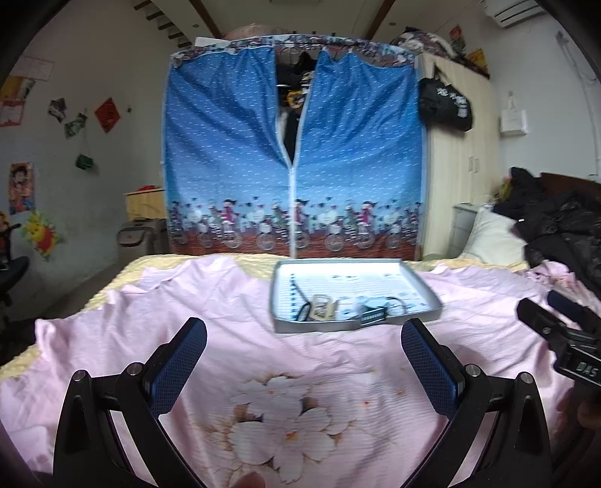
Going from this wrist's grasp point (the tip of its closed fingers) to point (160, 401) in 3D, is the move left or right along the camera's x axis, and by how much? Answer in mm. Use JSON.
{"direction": "left", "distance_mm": 48}

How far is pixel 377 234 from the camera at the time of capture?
123.4cm

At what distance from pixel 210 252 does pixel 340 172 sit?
2.785 ft

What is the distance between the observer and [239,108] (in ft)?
3.350

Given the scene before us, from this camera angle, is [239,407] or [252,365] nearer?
[239,407]

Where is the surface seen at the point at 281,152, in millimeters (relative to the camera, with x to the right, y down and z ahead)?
(-104, -515, 1108)

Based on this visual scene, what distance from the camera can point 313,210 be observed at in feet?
3.888

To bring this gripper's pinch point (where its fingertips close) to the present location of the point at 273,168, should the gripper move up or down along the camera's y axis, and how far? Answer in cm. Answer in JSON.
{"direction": "up", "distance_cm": 46.8}

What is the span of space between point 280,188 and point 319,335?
0.919 metres

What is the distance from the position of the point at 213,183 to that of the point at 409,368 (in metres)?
1.202

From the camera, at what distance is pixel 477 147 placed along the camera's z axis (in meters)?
1.107

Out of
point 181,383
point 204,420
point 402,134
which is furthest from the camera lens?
point 402,134

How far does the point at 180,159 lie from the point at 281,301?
3.617 feet

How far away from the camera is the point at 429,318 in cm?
40.4

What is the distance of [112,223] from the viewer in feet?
5.891

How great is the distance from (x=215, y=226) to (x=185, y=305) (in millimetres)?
911

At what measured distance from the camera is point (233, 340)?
33.2 cm

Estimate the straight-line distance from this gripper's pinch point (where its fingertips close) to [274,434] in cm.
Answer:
14.5

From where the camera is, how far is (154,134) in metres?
1.931

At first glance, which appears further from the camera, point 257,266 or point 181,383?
point 257,266

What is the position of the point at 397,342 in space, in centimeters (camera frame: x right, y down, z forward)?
(16.3, 15.3, 35.0)

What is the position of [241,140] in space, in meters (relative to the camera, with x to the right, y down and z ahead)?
(-0.318, -0.598, 1.091)

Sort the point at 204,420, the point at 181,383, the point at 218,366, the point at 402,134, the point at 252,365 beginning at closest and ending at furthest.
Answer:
the point at 181,383
the point at 204,420
the point at 218,366
the point at 252,365
the point at 402,134

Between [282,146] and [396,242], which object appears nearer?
[282,146]

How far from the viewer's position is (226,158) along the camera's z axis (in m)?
1.111

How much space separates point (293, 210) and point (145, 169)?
207.6cm

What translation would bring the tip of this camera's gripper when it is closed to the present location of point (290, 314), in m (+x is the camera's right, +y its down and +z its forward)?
(-0.022, 0.087, 0.313)
